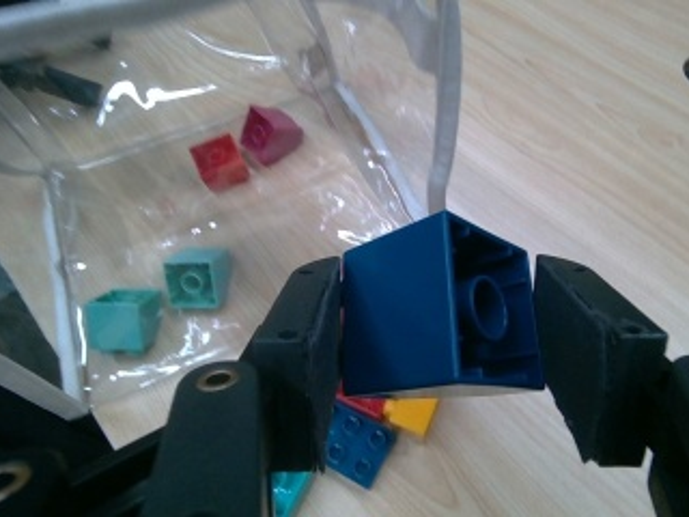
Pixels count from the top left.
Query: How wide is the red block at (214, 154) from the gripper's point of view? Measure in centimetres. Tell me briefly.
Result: About 3.1 centimeters across.
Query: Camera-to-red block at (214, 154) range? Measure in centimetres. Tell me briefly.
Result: Looks like 34.1 centimeters.
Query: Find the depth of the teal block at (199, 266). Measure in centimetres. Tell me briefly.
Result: 28.9 centimeters.
